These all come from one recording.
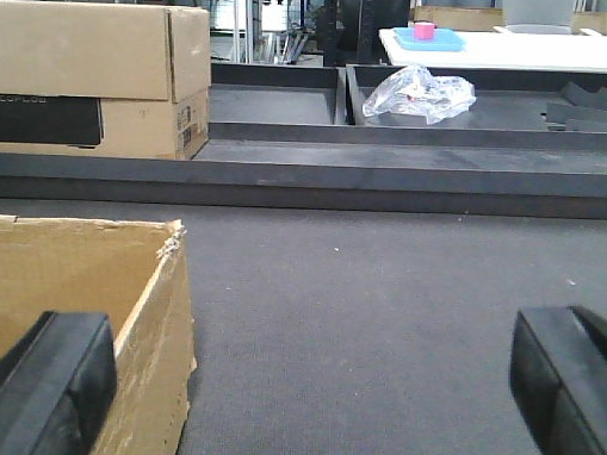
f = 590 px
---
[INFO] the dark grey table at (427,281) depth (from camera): 76.1 centimeters.
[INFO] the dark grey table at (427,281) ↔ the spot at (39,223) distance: 46.8 centimeters.
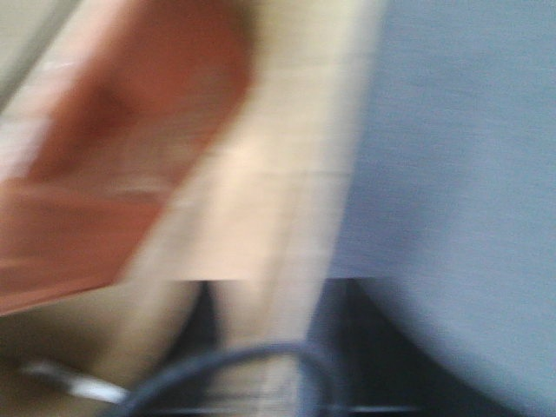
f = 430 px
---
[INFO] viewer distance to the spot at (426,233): 27.0 centimeters.
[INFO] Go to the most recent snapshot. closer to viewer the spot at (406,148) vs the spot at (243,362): The spot at (243,362).
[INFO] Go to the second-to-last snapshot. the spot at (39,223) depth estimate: 48.8 centimeters.
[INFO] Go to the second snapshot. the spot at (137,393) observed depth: 6.8 centimeters.
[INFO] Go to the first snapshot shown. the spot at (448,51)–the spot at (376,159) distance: 117.7 centimeters.
